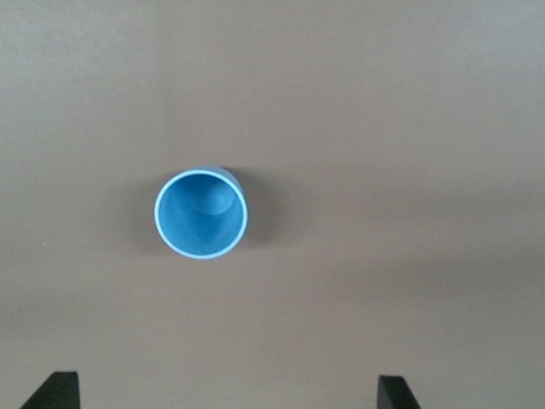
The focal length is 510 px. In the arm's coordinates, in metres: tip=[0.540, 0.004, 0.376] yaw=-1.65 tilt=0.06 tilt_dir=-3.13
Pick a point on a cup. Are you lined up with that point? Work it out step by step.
Cup: at (201, 205)
Where the gripper would land: (250, 193)
Error right in the picture ≈ -0.053 m
Error up in the picture ≈ -0.013 m
Picture right, in the arm's axes = (cos(yaw), sin(yaw)) = (cos(-1.65), sin(-1.65)) = (-0.079, -0.997)
Picture up, in the arm's axes = (-sin(yaw), cos(yaw)) = (0.997, -0.079)
Move = error right * picture right + error up * picture up = -0.053 * (-0.079, -0.997) + (-0.013) * (0.997, -0.079) = (-0.009, 0.054) m
New position = tip + move = (0.540, 0.004) + (-0.009, 0.054) = (0.531, 0.058) m
Distance to move = sqrt((-0.009)^2 + 0.054^2) = 0.055 m
Lined up (within 0.02 m)? 0.055 >= 0.02, so no
